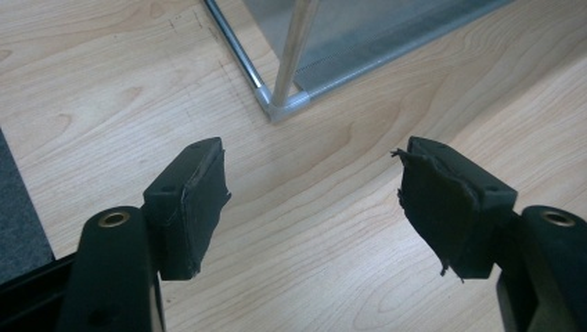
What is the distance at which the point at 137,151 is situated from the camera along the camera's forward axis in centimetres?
20.8

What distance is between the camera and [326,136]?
235 mm

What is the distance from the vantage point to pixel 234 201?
211 millimetres

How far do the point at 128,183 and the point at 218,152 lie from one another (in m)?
0.134

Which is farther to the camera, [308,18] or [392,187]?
[392,187]

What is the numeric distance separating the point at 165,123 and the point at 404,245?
19.8 centimetres

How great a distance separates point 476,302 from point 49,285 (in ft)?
0.856

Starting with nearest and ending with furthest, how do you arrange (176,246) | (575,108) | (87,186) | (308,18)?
(176,246) < (308,18) < (87,186) < (575,108)

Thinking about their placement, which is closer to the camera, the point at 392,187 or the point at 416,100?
the point at 392,187

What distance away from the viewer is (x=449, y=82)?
0.268 metres

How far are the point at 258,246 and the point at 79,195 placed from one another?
0.122 metres

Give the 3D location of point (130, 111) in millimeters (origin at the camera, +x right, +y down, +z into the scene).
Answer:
(-116, -39, 214)

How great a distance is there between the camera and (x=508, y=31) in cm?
29.6

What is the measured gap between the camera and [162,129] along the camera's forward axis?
21.5cm

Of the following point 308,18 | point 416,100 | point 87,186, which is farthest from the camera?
point 416,100

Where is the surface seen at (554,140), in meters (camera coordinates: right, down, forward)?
(0.240, -0.023, 0.272)

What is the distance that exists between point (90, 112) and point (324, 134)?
17.0 cm

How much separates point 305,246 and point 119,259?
162 mm

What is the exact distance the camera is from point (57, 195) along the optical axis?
193 mm

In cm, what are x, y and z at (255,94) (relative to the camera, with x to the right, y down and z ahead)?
(-2.8, -5.4, 22.9)

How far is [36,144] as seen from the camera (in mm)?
198

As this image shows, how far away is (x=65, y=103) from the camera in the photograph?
20.8cm

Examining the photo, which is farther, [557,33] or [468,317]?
[557,33]
